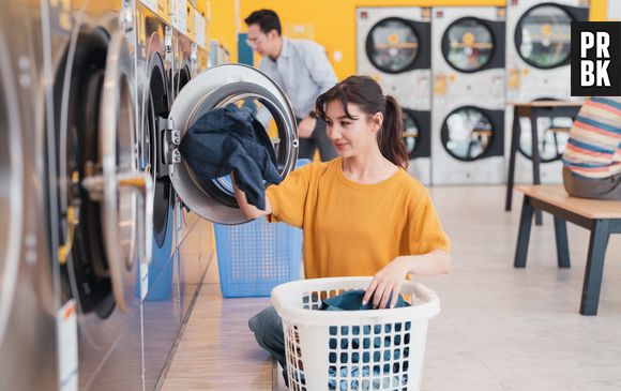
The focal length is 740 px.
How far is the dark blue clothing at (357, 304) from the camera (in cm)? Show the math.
Edges: (321, 303), (408, 303)
Physical size ≈ 21.9 cm
Size in the image = 408 - 321 = 87 px
Distance = focal length × physical size / size in the image = 740 × 21.9 / 87 = 186.3 cm
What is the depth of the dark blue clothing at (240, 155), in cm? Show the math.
Edges: (187, 129), (281, 180)
Physical size ≈ 29.9 cm
Size in the image = √((281 - 187)² + (180 - 129)²) = 107 px
Distance = focal length × physical size / size in the image = 740 × 29.9 / 107 = 206.8 cm
